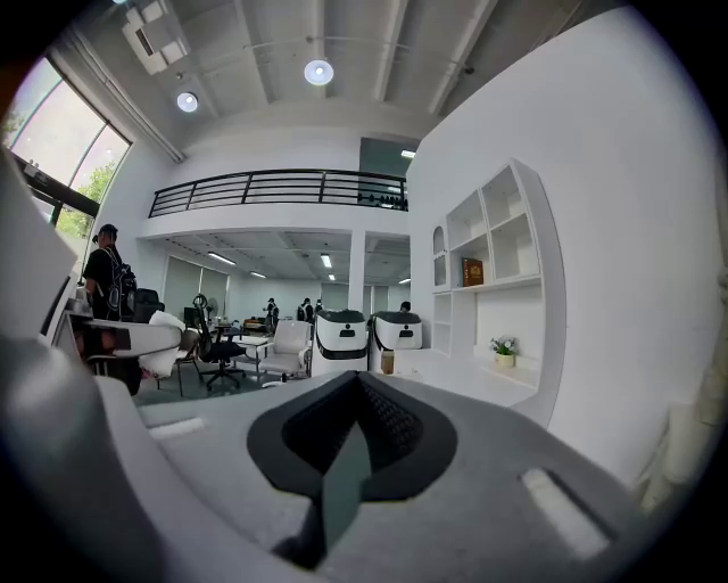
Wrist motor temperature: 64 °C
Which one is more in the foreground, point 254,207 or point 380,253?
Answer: point 254,207
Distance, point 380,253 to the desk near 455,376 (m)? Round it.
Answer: 3.7m
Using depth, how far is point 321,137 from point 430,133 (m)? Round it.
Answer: 2.5m
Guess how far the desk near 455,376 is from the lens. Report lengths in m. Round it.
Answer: 0.8m
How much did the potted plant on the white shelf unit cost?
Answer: Can't tell from the photo.
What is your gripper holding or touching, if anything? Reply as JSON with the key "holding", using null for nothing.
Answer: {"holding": null}
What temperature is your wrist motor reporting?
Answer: My wrist motor is reporting 64 °C.
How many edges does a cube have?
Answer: 12 edges.
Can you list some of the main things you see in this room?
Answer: Chairs, desks, people, shelves, a potted plant, a balcony railing, ceiling lights and windows.
